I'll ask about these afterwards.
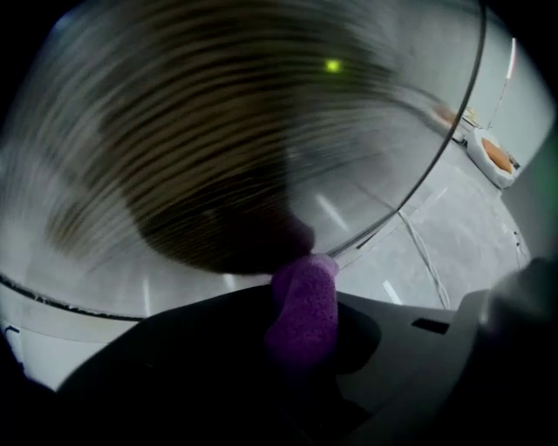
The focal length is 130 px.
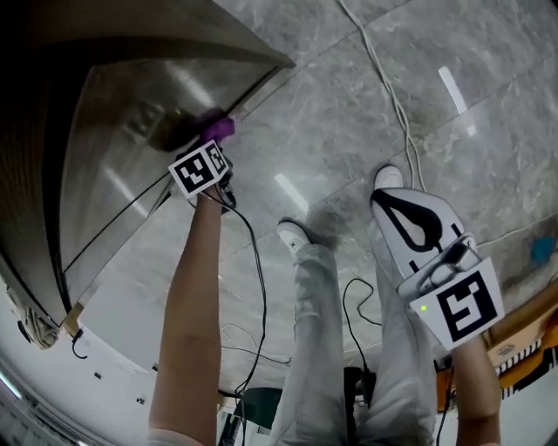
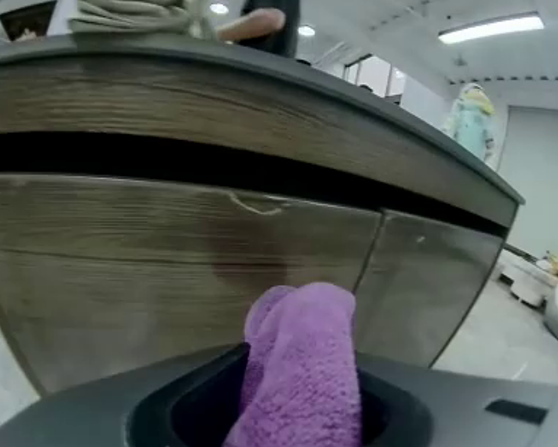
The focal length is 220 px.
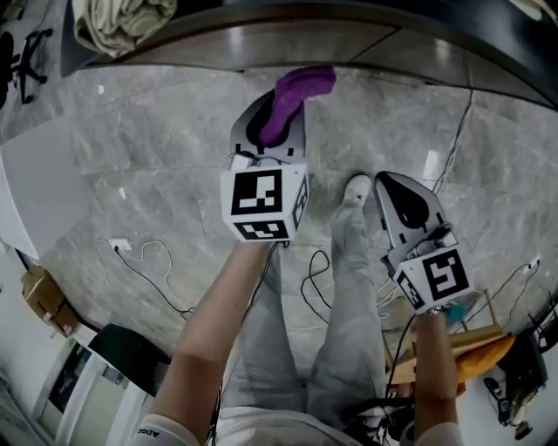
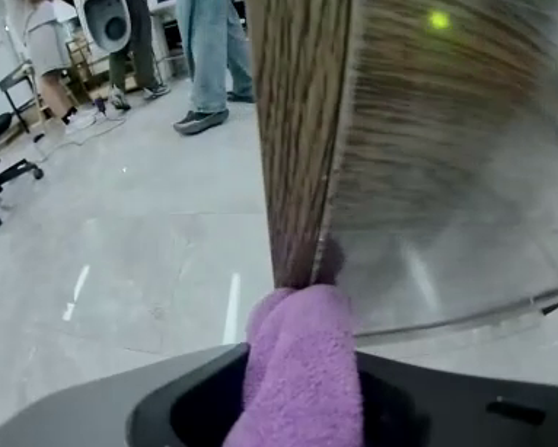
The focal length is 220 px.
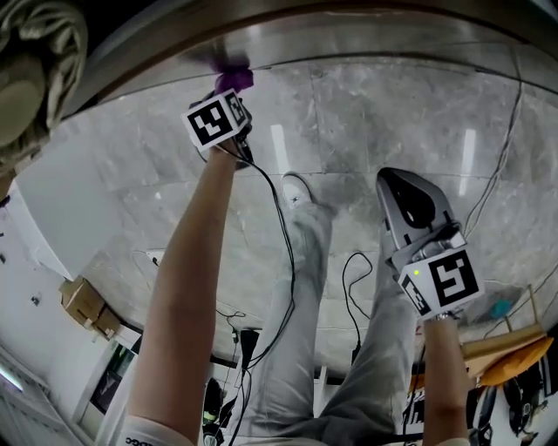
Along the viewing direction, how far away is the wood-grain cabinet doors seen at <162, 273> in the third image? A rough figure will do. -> 15 cm
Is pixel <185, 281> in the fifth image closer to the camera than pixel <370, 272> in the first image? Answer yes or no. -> No
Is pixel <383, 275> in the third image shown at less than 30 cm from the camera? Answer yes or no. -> Yes
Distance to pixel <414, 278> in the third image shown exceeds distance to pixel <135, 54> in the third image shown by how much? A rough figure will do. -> 16 cm
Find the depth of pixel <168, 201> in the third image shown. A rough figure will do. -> 14 cm
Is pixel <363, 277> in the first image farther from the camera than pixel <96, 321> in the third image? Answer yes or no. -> Yes
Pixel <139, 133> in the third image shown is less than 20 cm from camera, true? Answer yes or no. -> Yes
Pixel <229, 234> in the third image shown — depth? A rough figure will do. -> 16 cm
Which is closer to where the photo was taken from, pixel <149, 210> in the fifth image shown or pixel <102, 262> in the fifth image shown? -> Pixel <102, 262> in the fifth image shown
